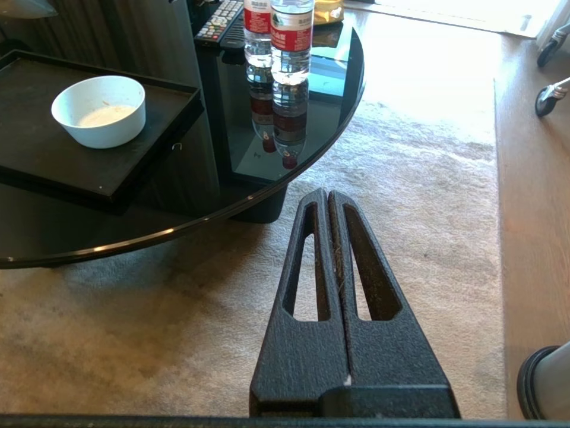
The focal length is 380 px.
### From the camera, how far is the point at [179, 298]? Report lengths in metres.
0.860 metres

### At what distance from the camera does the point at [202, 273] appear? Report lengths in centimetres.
90.3 centimetres

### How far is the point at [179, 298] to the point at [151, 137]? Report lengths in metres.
0.437 metres

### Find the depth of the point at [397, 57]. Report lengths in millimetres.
1518 millimetres

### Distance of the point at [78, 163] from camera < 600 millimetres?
yes

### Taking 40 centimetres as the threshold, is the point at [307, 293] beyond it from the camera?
yes

